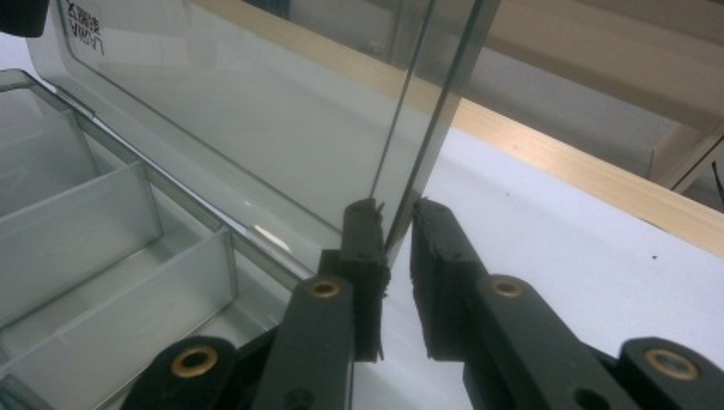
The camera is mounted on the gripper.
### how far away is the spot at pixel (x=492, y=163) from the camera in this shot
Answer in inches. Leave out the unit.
9.7

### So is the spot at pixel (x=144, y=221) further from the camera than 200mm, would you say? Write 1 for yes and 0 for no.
0

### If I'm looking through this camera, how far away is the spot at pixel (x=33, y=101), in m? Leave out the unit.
0.175

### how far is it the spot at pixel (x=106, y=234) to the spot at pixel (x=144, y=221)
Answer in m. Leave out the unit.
0.014

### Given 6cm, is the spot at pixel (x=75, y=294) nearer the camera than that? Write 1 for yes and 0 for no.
0

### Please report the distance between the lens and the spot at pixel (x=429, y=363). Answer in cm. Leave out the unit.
14.3

